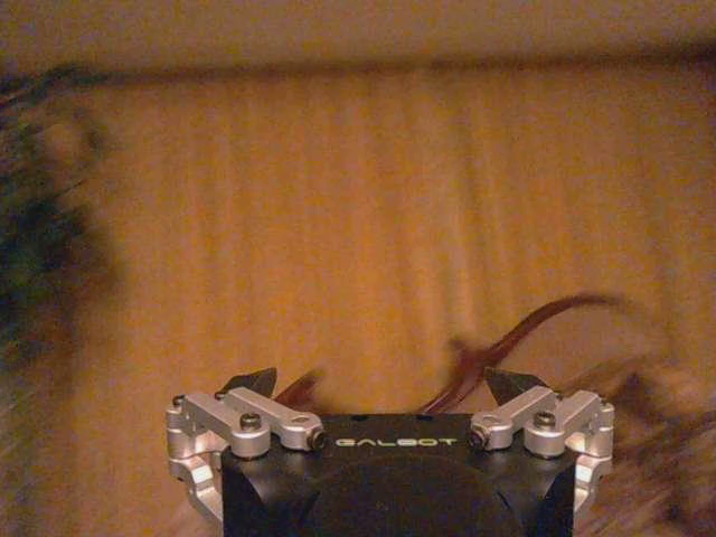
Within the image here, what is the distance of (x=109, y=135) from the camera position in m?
1.480

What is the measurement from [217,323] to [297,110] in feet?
2.627

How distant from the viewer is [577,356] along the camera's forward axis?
121.6 cm

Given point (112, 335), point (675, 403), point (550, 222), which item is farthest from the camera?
point (550, 222)

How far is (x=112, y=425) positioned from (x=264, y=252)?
72.4cm

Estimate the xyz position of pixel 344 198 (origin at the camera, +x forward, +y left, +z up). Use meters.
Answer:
(1.544, 0.054, 0.266)

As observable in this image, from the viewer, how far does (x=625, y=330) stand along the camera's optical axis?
3.979 ft

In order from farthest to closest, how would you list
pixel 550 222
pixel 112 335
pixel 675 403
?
pixel 550 222, pixel 112 335, pixel 675 403

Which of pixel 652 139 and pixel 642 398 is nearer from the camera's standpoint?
pixel 642 398

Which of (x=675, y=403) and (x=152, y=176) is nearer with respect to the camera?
(x=675, y=403)

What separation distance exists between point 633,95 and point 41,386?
2281 millimetres

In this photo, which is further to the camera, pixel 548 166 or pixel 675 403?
pixel 548 166

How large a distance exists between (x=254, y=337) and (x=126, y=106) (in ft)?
2.976

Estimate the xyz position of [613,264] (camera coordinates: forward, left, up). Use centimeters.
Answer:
(162.3, -94.3, 3.8)

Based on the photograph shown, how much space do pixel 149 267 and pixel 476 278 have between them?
3.637 ft

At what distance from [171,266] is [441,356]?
955mm

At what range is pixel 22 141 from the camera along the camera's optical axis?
104.6 cm

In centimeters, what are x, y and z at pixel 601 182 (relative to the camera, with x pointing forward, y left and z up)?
(165.8, -91.7, 34.8)

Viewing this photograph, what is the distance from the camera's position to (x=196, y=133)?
5.008 ft

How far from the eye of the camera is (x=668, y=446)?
1.004 meters

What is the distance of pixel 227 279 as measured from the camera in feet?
4.839

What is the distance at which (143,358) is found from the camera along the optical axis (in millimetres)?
1408

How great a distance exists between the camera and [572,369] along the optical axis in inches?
47.52
